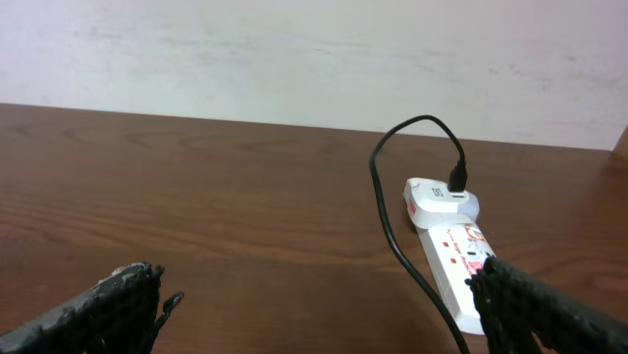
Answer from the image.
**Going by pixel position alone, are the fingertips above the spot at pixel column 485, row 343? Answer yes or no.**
Yes

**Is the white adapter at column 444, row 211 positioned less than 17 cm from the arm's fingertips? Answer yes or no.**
No

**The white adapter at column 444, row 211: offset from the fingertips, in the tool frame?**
Right 13.6 cm, down 10.0 cm and forward 21.3 cm

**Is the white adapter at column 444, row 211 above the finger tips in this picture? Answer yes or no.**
Yes

